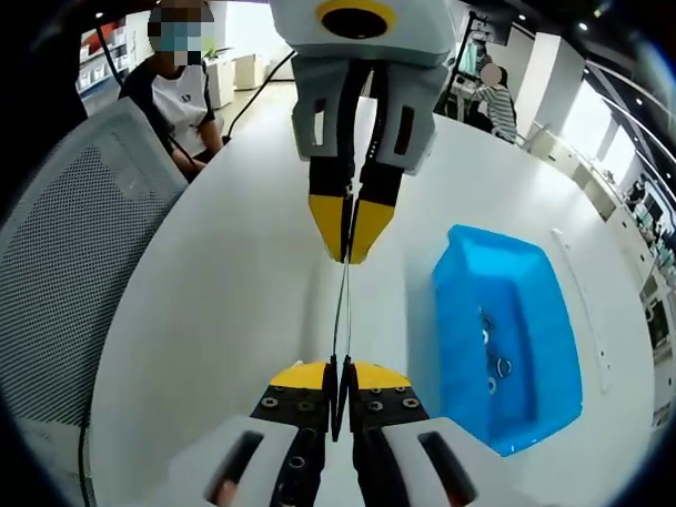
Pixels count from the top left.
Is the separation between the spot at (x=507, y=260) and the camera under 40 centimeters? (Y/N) Y.
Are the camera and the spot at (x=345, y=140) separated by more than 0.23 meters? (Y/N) N.
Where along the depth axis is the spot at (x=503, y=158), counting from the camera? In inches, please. Around 17.3 inches.
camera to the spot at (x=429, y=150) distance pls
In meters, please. 0.109 meters, roughly.
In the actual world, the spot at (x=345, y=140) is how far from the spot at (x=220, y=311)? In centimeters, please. 14.6 centimeters
